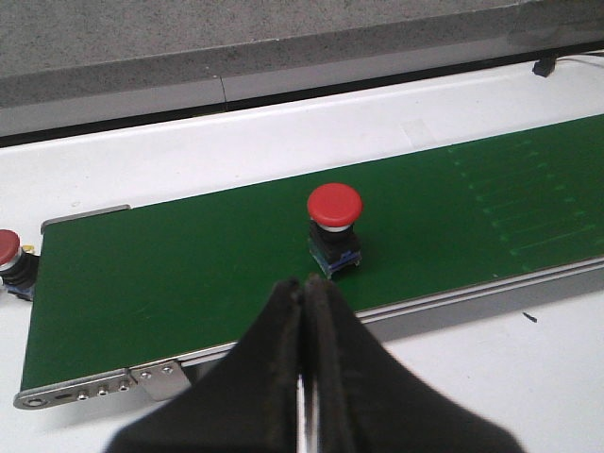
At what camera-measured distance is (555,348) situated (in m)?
0.389

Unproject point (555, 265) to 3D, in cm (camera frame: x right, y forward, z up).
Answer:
(19.5, 36.0, -4.6)

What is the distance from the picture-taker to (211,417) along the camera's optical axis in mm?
63

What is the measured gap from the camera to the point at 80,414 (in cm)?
37.6

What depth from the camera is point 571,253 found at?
36.5cm

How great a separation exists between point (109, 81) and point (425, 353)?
443 millimetres

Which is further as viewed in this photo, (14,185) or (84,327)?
(14,185)

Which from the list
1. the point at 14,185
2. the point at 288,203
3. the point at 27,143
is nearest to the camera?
the point at 288,203

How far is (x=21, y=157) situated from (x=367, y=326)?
1.501 feet

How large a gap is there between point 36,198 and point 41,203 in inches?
0.43

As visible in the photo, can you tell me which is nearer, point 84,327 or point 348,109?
point 84,327

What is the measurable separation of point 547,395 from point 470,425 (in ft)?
1.208

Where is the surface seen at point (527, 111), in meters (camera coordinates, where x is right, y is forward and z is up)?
(0.275, 0.573, 0.115)

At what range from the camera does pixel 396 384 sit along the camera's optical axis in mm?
72

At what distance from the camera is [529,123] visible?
0.561m

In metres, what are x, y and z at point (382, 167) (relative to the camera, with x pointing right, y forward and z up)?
(0.075, 0.432, 0.035)

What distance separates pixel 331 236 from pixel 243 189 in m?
0.127

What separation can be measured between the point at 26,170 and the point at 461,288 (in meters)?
0.498

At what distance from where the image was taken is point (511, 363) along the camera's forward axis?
0.383 meters

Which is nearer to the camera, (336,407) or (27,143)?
(336,407)

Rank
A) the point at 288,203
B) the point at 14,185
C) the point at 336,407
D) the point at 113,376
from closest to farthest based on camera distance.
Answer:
the point at 336,407
the point at 113,376
the point at 288,203
the point at 14,185

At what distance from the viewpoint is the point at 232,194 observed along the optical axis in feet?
1.388

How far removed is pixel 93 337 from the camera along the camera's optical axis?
344 millimetres
